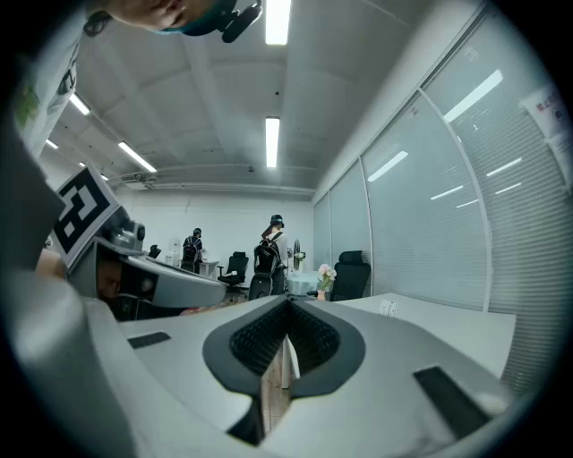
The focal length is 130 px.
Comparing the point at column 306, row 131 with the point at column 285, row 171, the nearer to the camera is the point at column 306, row 131.
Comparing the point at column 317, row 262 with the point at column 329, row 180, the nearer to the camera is the point at column 329, row 180.
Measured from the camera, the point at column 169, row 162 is 3.37 m away.
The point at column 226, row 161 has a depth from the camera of 3.61 m.
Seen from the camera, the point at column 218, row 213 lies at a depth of 4.01 m.
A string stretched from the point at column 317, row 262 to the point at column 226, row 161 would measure 3.89 m.
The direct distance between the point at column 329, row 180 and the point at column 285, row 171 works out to 1.57 m.
